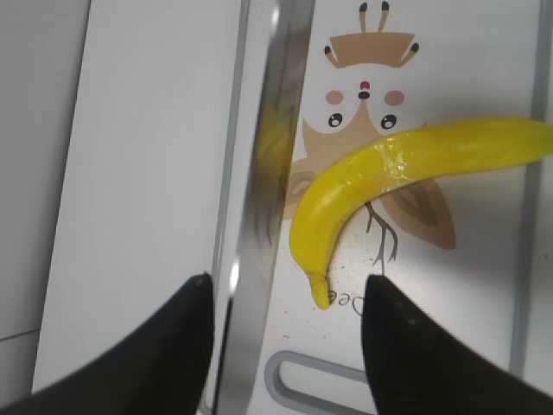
The banana at x=406, y=172: how far in front of the fingers, along the direction the hand points? Tell me briefly.
Something like 153 mm.
I'm aiming for the banana at x=406, y=172: left or right from here? Tell me briefly.
right
